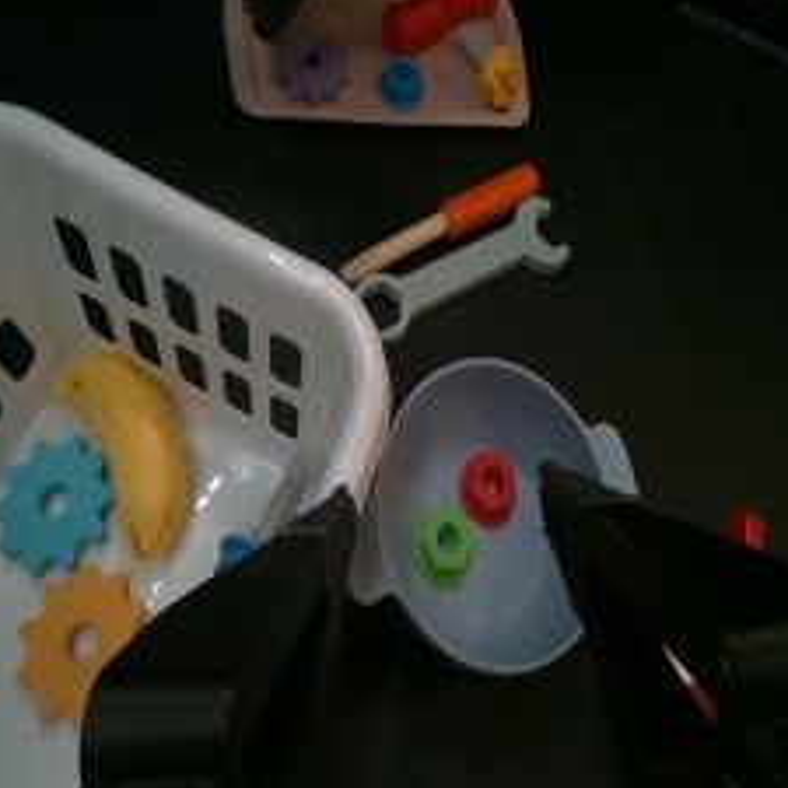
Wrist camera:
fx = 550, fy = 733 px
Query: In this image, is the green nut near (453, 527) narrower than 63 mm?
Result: yes
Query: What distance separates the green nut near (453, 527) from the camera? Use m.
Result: Estimated at 0.279 m.
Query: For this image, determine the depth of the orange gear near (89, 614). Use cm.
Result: It's 24.4 cm away.
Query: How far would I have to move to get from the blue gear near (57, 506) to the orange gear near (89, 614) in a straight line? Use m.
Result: About 0.045 m.
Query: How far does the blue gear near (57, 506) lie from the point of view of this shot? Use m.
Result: 0.258 m or so.
